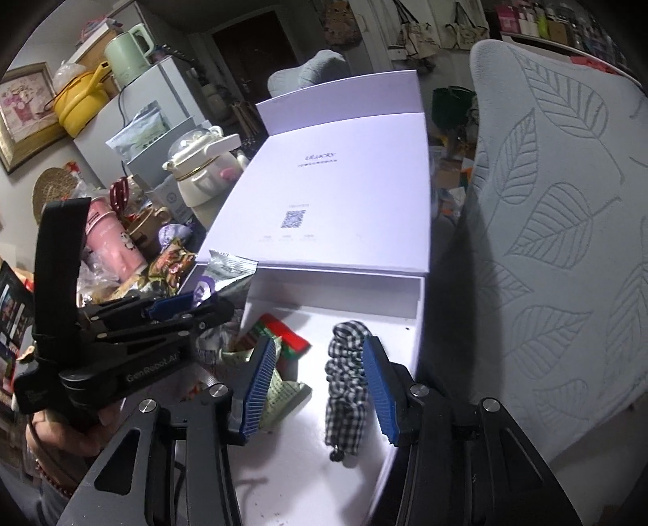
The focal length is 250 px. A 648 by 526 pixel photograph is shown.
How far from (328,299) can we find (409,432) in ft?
0.481

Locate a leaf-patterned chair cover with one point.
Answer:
(546, 243)

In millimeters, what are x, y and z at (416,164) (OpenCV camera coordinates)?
(85, -98, 191)

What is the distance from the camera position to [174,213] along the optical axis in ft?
1.465

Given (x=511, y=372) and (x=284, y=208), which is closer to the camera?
(x=284, y=208)

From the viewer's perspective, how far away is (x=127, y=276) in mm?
341

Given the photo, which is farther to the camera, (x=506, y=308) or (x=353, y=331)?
(x=506, y=308)

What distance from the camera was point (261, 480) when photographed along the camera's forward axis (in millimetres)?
140

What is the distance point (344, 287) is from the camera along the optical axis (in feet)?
0.603

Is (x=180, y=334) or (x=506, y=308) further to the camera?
(x=506, y=308)

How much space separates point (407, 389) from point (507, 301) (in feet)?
0.970

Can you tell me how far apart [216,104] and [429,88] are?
1.484 m

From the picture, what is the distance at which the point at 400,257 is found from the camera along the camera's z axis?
157 mm

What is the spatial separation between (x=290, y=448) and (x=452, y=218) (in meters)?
1.191

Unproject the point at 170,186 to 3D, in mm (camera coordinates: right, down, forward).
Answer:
(-305, -185, 423)

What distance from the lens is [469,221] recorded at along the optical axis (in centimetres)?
32.1

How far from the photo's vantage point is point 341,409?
144 mm

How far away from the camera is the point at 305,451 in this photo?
14.9cm
